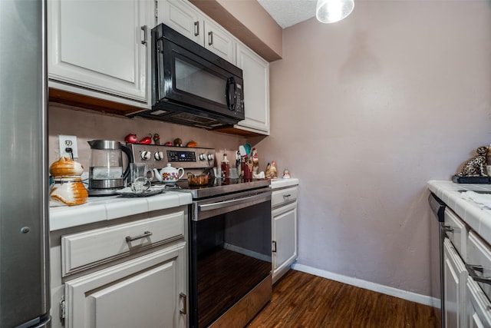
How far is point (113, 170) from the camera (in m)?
1.181
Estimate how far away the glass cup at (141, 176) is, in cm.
128.8
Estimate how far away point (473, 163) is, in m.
1.405
